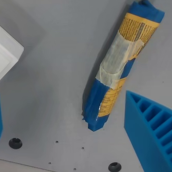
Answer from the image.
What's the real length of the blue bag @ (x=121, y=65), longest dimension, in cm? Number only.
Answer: 14.5
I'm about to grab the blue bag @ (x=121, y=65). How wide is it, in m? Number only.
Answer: 0.033
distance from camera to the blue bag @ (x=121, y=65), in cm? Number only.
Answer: 32.9
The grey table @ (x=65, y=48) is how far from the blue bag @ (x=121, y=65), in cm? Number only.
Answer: 6.8
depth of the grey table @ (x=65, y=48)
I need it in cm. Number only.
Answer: 35.5
